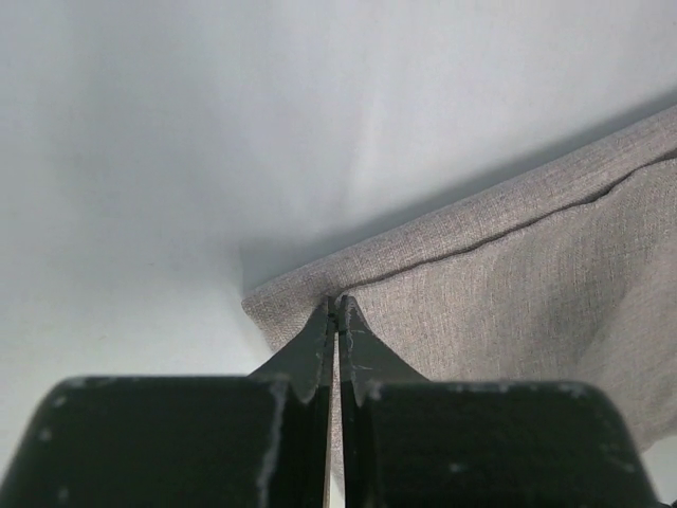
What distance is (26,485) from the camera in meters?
0.028

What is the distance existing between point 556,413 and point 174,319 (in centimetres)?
13.5

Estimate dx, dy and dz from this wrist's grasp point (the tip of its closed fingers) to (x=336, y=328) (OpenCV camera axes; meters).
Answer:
(0.001, 0.003, -0.036)

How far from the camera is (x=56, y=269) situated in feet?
0.411

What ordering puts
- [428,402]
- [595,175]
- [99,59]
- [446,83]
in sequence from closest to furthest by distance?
[428,402], [99,59], [446,83], [595,175]

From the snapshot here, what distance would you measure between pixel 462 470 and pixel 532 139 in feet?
0.520

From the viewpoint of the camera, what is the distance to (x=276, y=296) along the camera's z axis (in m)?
0.149

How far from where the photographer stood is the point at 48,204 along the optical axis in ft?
0.390

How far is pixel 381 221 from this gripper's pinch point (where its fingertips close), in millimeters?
34

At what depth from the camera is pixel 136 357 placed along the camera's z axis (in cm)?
14.3

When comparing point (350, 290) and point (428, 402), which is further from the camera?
point (350, 290)

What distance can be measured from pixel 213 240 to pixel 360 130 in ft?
0.203

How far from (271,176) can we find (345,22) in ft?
0.173

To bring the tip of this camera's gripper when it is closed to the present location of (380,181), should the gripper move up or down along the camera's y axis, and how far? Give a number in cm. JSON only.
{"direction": "up", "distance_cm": 4.3}

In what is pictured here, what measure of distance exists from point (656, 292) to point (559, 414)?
24.3 cm

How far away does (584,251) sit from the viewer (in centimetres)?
19.3

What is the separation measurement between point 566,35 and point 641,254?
0.391 ft

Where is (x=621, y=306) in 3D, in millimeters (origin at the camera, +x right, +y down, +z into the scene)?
(151, 29, 216)

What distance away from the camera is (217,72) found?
0.395 ft

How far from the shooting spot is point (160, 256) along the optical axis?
0.439ft

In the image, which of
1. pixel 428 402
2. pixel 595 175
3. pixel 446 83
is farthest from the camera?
pixel 595 175

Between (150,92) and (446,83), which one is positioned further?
(446,83)

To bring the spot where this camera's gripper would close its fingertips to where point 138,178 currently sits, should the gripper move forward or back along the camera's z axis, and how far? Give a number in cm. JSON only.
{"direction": "back", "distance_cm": 2.5}

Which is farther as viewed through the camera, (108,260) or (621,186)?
(621,186)

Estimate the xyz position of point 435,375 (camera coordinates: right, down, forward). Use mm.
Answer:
(46, 60, 200)

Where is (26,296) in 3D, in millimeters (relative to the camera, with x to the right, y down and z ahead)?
(-97, 14, 125)

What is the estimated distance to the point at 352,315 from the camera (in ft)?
0.398
